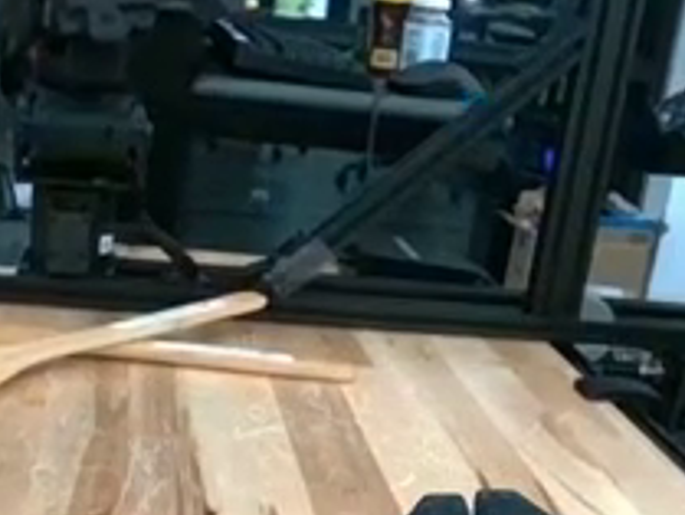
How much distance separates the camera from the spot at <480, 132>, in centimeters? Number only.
78.3
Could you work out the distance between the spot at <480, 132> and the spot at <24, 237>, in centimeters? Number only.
34.9
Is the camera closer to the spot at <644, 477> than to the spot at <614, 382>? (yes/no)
Yes.
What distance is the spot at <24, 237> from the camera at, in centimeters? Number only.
80.8
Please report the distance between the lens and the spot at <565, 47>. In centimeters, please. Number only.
79.4
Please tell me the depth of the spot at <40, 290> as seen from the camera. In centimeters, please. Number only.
74.3
